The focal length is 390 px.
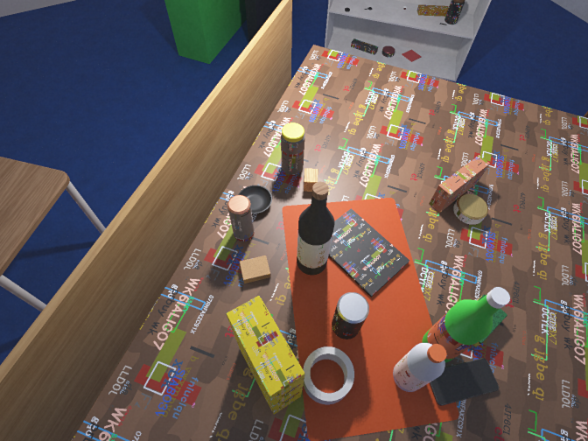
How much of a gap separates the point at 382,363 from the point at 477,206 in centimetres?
49.8

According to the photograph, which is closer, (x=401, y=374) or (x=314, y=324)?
(x=401, y=374)

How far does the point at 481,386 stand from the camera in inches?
31.81

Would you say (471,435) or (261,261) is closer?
(471,435)

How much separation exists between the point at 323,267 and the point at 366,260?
0.371ft

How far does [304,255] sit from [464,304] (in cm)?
34.7

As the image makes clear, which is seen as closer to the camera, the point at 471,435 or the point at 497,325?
the point at 471,435

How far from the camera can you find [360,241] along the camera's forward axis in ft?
3.258

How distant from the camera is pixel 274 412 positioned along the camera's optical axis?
2.507ft

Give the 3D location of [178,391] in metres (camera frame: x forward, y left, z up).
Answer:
(0.810, 0.233, -0.350)

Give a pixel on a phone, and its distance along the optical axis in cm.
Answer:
[464, 381], 81.3 cm

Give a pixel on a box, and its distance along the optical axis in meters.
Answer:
(255, 269), 0.936 meters

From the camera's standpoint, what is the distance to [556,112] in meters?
1.288

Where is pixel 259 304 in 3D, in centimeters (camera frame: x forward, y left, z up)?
(67.3, 5.8, -14.3)

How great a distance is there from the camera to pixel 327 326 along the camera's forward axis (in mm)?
883

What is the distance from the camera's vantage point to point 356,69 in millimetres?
1385

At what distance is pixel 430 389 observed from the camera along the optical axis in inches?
31.96

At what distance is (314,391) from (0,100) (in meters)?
2.493

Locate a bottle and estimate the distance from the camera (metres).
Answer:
[420, 367], 0.691 metres

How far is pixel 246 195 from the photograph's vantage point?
107.0 cm
